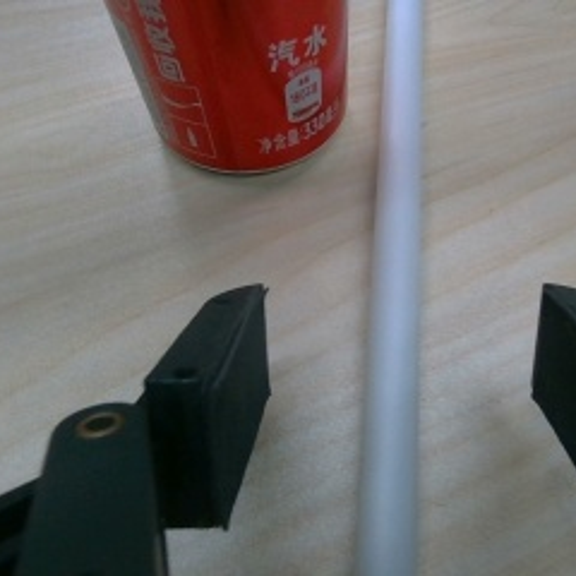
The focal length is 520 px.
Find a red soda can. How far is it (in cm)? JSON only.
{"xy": [234, 78], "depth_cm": 11.6}
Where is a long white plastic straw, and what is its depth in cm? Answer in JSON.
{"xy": [392, 289], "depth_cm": 12.4}
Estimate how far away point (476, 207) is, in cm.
14.4
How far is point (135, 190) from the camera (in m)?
0.142
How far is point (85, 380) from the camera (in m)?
0.116
